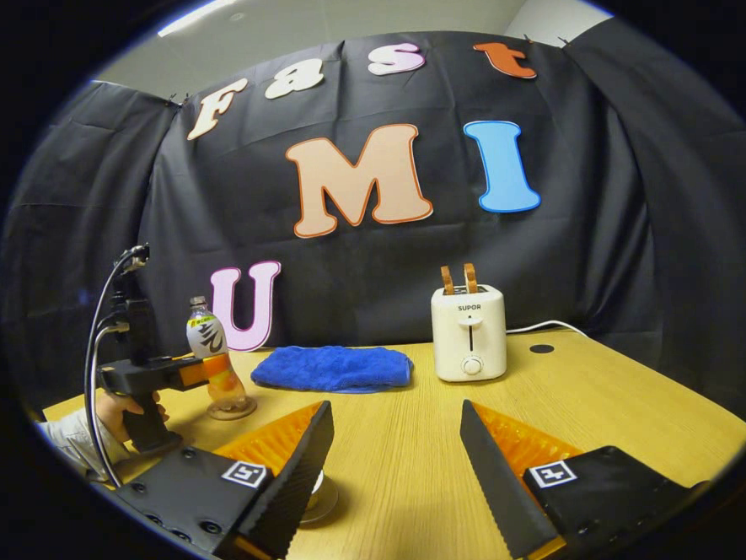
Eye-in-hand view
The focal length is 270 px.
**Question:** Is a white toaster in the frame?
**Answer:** Yes.

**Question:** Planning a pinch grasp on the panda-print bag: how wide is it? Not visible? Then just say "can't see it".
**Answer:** can't see it

